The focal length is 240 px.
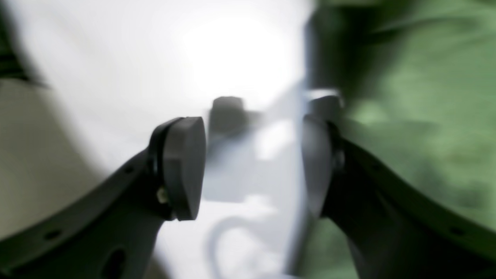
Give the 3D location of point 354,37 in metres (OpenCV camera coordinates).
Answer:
(0.052, -0.050, 0.119)

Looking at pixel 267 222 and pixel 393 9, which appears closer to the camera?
pixel 393 9

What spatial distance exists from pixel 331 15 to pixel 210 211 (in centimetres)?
13.8

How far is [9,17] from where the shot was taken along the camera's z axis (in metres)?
0.132

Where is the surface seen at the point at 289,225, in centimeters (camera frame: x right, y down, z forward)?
(2.9, 5.8, 16.4)

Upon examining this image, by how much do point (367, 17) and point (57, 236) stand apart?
140mm

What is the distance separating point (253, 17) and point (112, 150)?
11.7cm

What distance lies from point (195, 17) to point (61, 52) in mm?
79

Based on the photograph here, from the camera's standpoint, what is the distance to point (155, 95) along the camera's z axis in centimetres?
13.9

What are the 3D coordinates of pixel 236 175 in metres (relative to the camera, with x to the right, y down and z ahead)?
(-0.007, 0.024, 0.156)

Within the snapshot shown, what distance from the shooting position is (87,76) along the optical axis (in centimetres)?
13.8

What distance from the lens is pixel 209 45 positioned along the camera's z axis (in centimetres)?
12.7

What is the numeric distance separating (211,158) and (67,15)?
0.109 metres

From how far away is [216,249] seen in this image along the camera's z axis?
18.0cm

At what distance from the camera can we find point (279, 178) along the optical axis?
15.4 centimetres

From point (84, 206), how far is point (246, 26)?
104 millimetres

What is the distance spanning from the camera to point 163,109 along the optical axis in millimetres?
142

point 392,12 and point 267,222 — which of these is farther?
point 267,222

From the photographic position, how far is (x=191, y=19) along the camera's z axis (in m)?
0.123

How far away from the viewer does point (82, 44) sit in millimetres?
132
